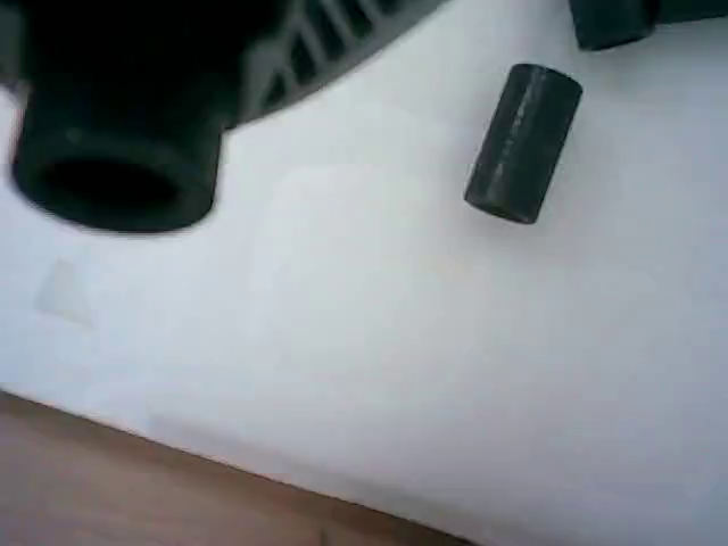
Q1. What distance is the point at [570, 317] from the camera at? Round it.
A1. About 29 cm from the camera.

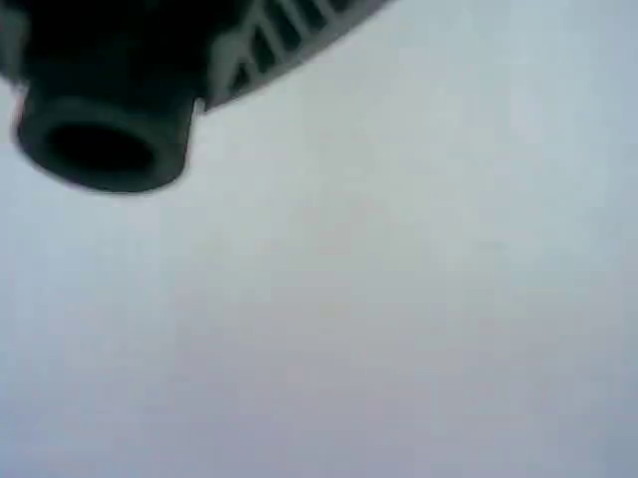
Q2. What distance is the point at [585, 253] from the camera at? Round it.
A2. About 20 cm from the camera.

